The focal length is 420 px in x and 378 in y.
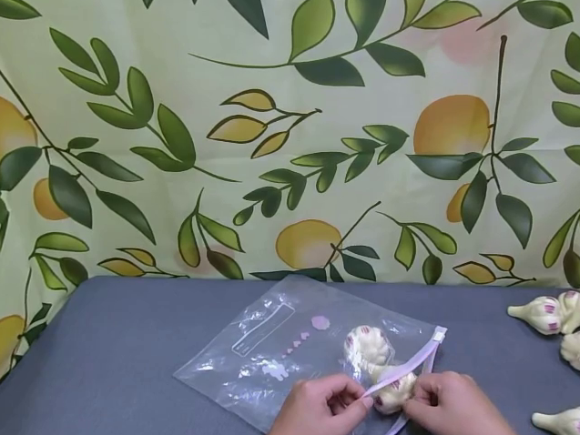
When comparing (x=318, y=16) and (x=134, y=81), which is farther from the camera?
(x=134, y=81)

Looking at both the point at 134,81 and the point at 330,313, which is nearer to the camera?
the point at 134,81

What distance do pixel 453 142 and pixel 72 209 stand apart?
0.578 m

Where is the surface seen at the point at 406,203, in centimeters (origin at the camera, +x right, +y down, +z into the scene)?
(18.0, -2.4, 63.4)

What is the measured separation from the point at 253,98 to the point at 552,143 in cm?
42.6

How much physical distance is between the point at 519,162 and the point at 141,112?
53.5cm

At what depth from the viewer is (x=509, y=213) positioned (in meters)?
0.642

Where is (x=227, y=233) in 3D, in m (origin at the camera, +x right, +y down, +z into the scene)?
(-0.100, 0.028, 0.701)

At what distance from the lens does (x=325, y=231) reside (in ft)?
2.271

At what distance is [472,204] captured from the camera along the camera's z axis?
0.633 m

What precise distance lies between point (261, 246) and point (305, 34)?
38.4cm

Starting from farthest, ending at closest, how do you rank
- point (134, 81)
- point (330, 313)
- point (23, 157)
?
point (330, 313) > point (23, 157) > point (134, 81)

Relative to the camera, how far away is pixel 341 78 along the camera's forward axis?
51.4cm

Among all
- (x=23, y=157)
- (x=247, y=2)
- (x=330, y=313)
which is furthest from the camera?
(x=330, y=313)

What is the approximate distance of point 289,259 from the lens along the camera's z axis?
0.735m

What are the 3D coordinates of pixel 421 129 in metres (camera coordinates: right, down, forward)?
(0.179, -0.133, 0.553)

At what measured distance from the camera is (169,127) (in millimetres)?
569

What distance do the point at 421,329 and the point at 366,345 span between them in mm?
89

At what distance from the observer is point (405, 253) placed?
0.705m

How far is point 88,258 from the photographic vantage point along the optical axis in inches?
29.73

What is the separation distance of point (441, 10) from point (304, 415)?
51.3 centimetres

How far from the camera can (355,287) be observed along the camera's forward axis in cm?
74.0

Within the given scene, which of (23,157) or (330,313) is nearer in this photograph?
(23,157)
